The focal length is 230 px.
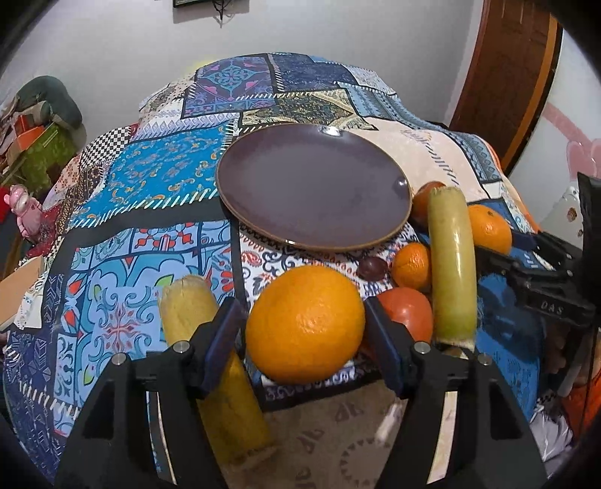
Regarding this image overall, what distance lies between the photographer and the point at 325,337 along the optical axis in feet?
0.298

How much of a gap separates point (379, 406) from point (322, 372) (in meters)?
0.047

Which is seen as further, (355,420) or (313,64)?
(313,64)

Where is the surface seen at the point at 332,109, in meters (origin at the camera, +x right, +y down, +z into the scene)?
(0.064, -0.275, 0.417)

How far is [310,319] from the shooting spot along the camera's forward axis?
93 millimetres

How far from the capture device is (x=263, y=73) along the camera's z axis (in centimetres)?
43.2

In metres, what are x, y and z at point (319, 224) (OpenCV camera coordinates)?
(0.014, -0.015, 0.191)

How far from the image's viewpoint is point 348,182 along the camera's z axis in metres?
0.232

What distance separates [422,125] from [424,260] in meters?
0.420

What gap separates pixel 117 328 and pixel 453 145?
0.461 m

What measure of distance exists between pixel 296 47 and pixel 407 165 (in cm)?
130.2

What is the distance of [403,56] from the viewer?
1158 mm

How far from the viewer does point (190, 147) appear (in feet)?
0.887

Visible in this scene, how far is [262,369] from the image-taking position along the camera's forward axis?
0.097 meters

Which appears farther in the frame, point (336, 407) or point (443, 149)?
point (443, 149)

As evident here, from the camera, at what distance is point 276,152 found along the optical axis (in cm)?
24.6

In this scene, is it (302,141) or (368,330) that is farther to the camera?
(302,141)
